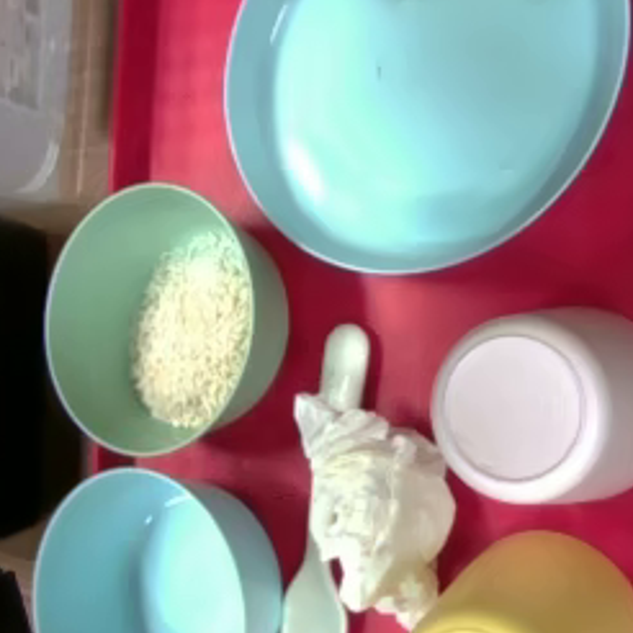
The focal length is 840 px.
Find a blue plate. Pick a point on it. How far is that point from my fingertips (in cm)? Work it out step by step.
Where the fingertips would meet: at (407, 608), depth: about 9.5 cm
Blue plate: at (420, 99), depth: about 36.5 cm
Forward = object depth - fingertip depth = 36.5 - 9.5 = 27.0 cm
Right of the fingertips: about 0.5 cm
Down from the fingertips: about -12.3 cm
Straight-line distance = sqrt(forward^2 + right^2 + down^2) = sqrt(27.0^2 + 0.5^2 + (-12.3)^2) = 29.7 cm
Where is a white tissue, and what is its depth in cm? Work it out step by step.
Location: (379, 508)
Edges: (370, 413), (393, 614)
Apparent size = sqrt((393 - 370)^2 + (614 - 413)^2) = 202 px
Real size: about 7.9 cm
Distance from the camera = focal length * real size / apparent size = 840 * 7.9 / 202 = 32.9 cm
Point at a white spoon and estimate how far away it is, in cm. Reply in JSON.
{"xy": [310, 613], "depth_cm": 36.0}
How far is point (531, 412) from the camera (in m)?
0.249
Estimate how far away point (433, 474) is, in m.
0.338
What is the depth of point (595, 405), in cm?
24.3
